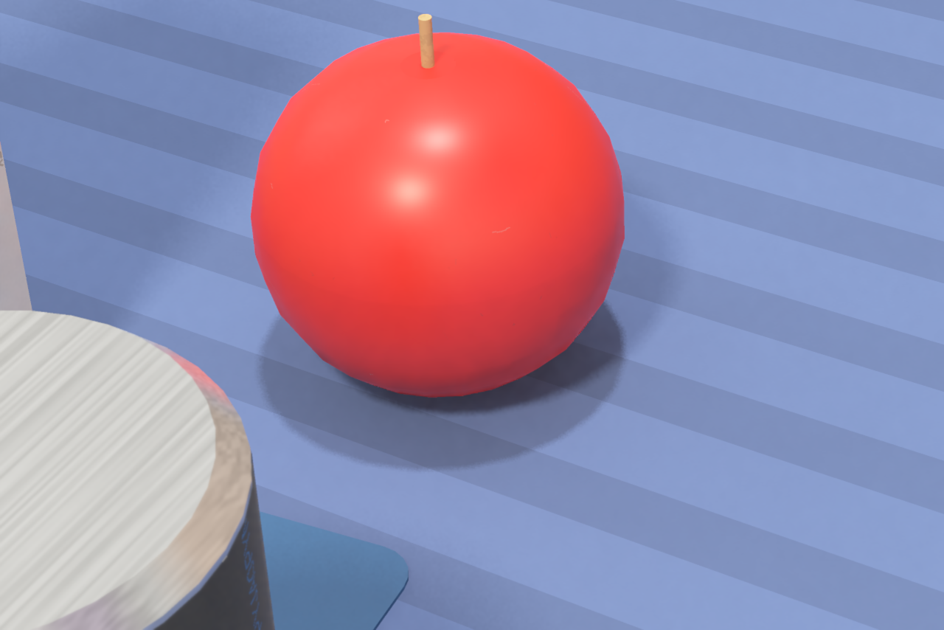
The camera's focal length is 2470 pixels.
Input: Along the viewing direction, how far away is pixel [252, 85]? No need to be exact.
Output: About 59 cm.
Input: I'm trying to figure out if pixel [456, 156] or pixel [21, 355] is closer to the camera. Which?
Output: Pixel [21, 355].
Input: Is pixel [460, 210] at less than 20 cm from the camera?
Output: No.
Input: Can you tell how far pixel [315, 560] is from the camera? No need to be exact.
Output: About 45 cm.
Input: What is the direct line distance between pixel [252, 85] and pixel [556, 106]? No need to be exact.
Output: About 15 cm.
